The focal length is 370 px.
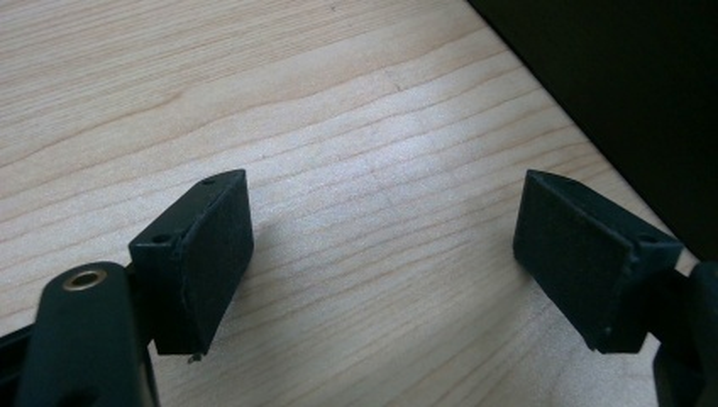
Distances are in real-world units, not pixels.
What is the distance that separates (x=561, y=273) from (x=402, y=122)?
0.07m

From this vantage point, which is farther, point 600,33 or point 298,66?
point 298,66

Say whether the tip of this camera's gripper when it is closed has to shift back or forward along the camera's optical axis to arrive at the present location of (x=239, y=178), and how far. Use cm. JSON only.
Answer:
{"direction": "back", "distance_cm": 2.8}

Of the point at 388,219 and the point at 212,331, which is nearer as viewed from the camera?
the point at 212,331

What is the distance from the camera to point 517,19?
12.3cm

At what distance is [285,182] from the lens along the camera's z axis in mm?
110

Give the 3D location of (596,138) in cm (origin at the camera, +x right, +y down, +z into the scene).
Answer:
(7.4, -2.0, 11.3)

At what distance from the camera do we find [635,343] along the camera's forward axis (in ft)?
0.22

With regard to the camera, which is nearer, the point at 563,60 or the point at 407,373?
the point at 407,373

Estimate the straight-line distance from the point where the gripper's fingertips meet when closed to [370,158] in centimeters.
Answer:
1.7

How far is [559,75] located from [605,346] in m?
0.09

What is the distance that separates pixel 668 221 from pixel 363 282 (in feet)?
0.29

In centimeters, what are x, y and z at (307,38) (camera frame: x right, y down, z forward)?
(-1.9, -6.1, 13.5)

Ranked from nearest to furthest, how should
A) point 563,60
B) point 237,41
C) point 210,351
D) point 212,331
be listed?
point 212,331 < point 210,351 < point 563,60 < point 237,41

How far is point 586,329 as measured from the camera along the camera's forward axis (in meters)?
0.07

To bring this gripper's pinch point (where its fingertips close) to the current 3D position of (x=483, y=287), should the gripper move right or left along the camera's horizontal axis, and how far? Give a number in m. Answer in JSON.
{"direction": "right", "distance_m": 0.023}

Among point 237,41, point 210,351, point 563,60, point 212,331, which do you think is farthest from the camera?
point 237,41

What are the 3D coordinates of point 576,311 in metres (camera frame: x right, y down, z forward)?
(0.044, 0.022, 0.074)

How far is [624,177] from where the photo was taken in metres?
0.11

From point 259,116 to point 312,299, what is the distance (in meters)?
0.06

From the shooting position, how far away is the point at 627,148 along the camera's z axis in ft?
0.35

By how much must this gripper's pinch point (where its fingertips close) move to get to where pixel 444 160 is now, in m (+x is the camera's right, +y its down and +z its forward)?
(0.016, -0.015, 0.002)

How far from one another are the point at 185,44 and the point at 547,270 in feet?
0.45

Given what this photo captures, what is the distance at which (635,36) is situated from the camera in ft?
0.30

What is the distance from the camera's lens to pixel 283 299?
0.314ft

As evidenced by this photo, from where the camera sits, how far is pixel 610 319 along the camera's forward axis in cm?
6.5
